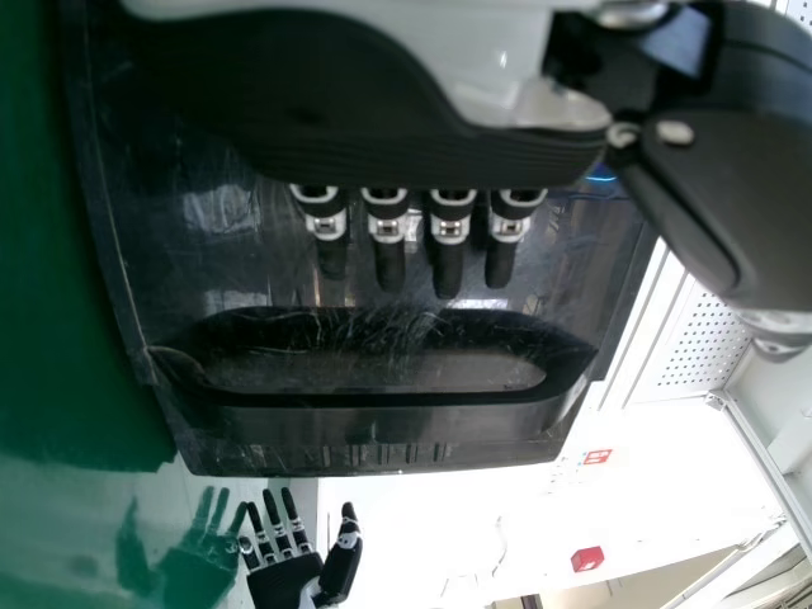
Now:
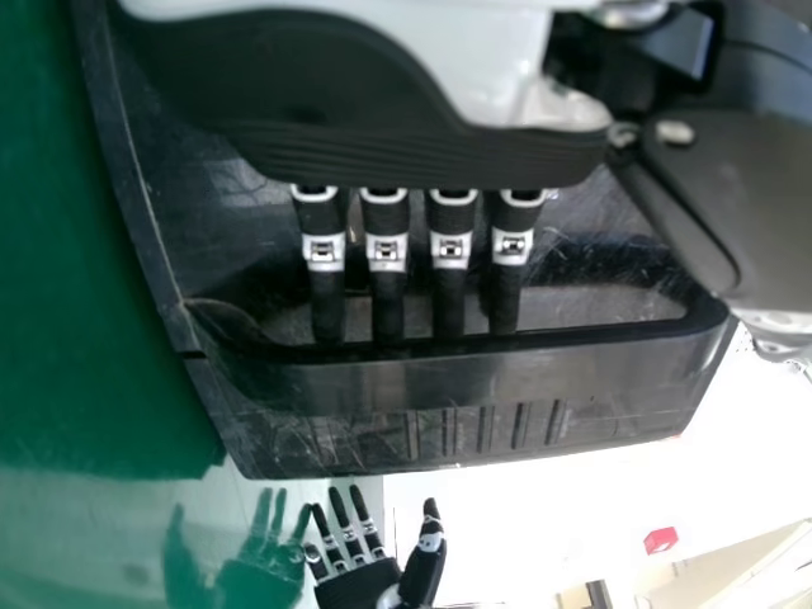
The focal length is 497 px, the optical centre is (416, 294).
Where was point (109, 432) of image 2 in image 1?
[88, 437]
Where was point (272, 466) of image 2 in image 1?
[213, 465]
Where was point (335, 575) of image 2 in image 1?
[265, 566]
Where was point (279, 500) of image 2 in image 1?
[220, 498]
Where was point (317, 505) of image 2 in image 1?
[252, 504]
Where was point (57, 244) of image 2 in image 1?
[56, 298]
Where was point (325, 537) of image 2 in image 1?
[258, 532]
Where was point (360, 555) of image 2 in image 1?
[288, 549]
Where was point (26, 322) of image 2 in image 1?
[35, 359]
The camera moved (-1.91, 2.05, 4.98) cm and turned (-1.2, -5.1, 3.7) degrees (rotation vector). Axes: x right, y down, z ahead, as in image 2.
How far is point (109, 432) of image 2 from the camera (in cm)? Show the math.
Match in image 1: (88, 437)
Lens distortion: too large to triangulate
Depth by eye ≈ 13.4 cm
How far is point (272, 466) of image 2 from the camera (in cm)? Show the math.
Match in image 1: (213, 465)
Lens distortion: too large to triangulate
Depth by eye ≈ 20.7 cm
